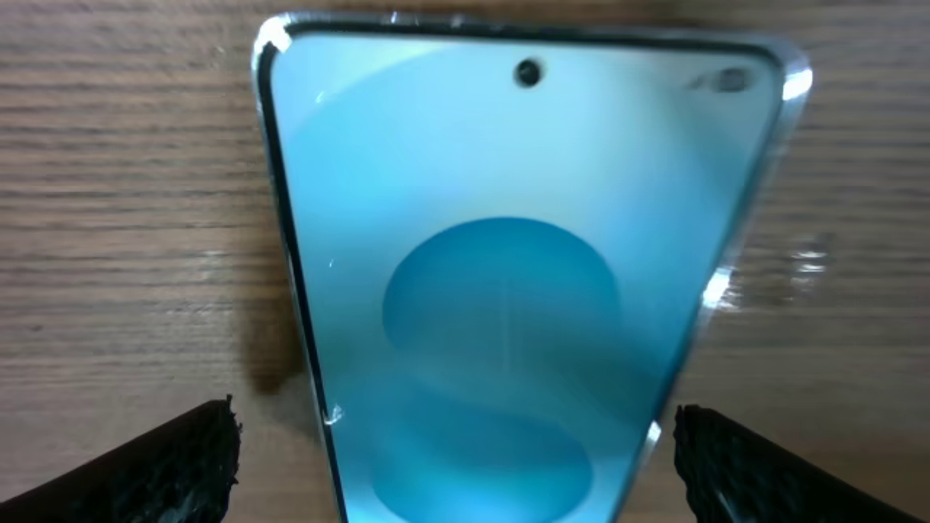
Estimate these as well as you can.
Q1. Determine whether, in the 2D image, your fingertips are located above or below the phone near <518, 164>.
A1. below

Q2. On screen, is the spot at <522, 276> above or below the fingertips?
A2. above

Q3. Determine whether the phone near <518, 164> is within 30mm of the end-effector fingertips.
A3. no

